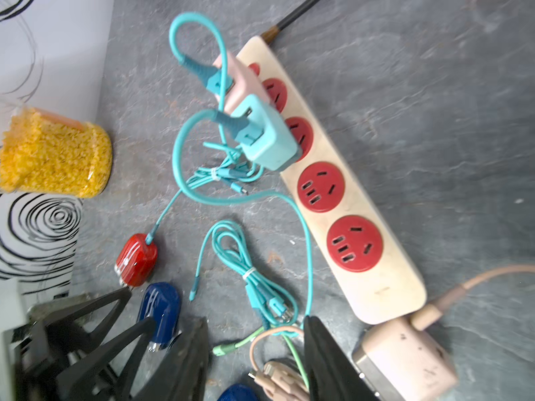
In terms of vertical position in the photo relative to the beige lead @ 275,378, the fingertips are further up.
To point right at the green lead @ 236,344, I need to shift 2.0 cm to the left and 14.6 cm down.
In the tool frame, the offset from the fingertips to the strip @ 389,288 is 8.6 cm to the right, 2.5 cm down and 4.4 cm forward.
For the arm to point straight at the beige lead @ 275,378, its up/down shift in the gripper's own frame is 12.0 cm down.
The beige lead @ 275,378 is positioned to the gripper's right.
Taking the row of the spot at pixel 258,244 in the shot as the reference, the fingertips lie below it.
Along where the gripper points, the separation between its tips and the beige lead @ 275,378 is 4.3 cm.
